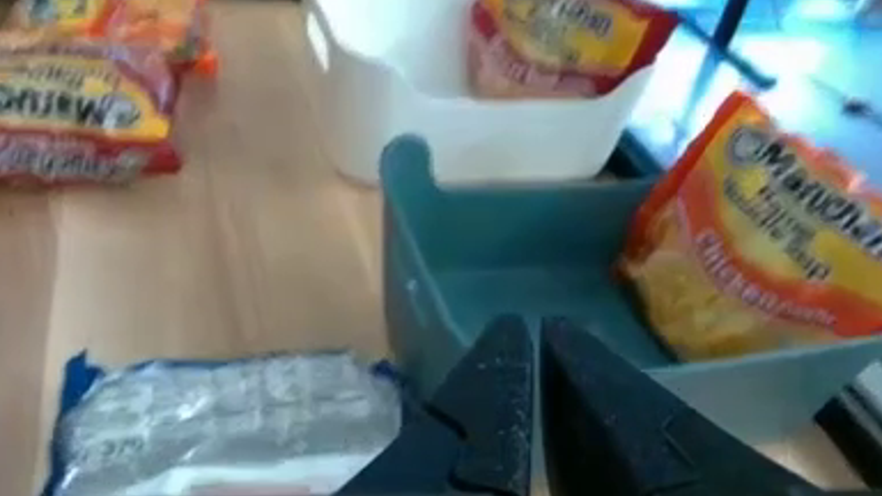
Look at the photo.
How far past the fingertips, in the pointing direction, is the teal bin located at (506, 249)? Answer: 24.3 cm or so.
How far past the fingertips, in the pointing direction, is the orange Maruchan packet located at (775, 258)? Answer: 19.7 cm or so.
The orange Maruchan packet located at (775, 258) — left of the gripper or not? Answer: no
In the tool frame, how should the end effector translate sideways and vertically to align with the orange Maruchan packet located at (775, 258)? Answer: It's 11.8 cm to the right and 7.2 cm down in the gripper's frame.
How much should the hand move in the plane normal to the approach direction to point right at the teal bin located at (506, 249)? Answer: The sideways and vertical offset from the gripper's axis to the teal bin located at (506, 249) is 0.5 cm to the right and 8.7 cm down.
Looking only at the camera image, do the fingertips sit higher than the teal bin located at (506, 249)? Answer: No.
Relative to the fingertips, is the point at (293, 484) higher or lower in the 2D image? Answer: The point at (293, 484) is lower in the 2D image.
